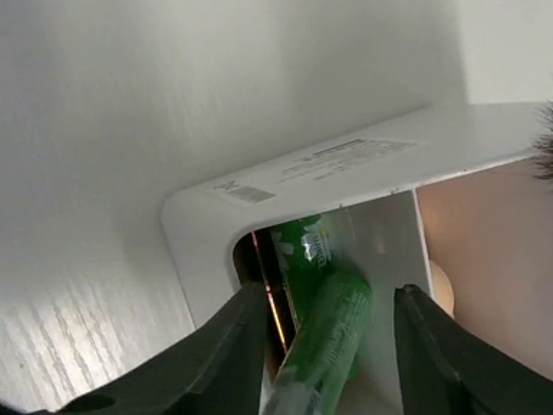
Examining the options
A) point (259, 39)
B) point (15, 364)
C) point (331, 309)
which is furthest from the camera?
point (259, 39)

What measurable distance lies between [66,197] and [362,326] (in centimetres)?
10.7

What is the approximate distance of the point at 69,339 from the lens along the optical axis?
203mm

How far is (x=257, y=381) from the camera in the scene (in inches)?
4.86

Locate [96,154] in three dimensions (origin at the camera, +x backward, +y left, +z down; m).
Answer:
(-0.198, 0.060, -0.018)

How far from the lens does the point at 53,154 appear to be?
19.2 cm

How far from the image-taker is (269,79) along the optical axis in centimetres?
22.2

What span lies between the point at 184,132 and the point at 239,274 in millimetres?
73

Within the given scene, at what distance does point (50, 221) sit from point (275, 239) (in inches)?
2.91

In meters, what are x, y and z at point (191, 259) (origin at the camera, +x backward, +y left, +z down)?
(-0.188, 0.027, 0.017)

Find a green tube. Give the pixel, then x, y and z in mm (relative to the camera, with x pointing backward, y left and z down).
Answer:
(309, 381), at (-151, -9, 47)

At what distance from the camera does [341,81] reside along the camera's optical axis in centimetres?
23.6

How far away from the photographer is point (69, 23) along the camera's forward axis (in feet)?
0.619

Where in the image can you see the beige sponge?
(443, 289)

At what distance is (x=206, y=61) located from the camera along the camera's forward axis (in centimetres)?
21.0

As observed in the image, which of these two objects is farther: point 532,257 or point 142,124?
point 142,124

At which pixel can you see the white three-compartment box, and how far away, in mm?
[345, 158], 194 mm

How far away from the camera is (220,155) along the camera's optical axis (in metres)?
0.218

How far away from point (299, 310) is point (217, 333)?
90 mm
